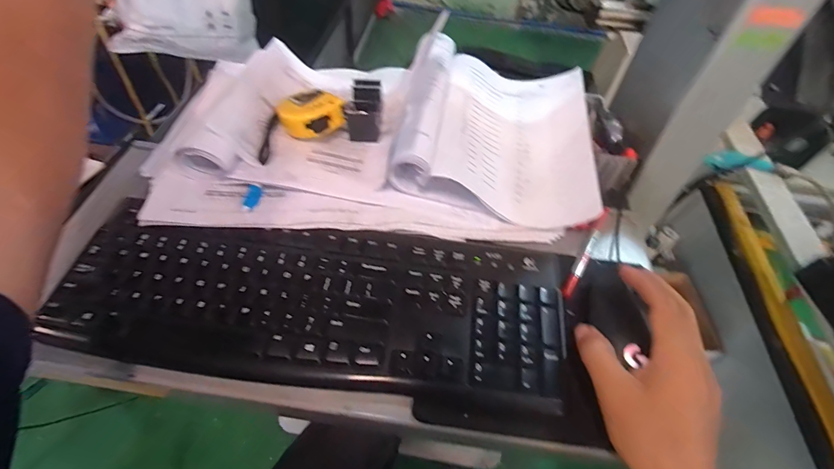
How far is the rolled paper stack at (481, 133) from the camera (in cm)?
47.2
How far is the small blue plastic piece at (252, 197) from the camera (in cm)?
38.8
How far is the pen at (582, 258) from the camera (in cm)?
40.5
